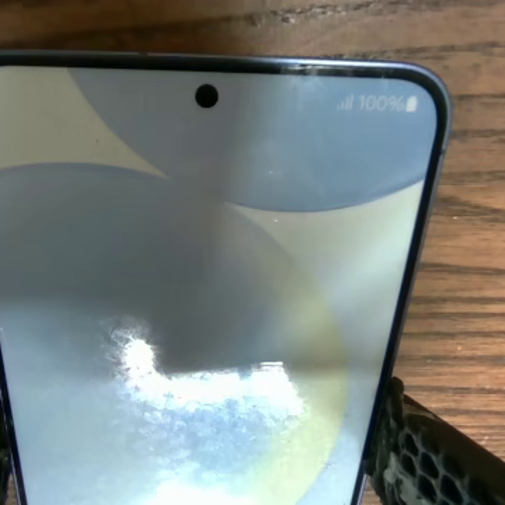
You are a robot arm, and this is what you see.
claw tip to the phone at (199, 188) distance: 49 millimetres
